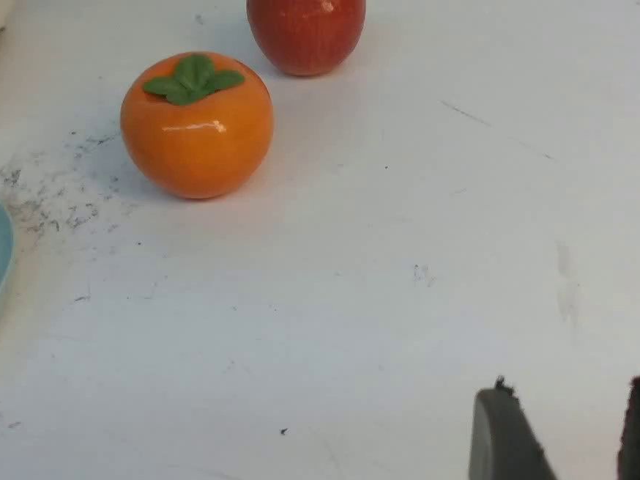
Quick one: is the persimmon at (197, 108) under 190 millimeters wide? Yes
What depth would a depth sensor at the camera report for the persimmon at (197, 108)? (Unit: millimeters) 336 millimeters
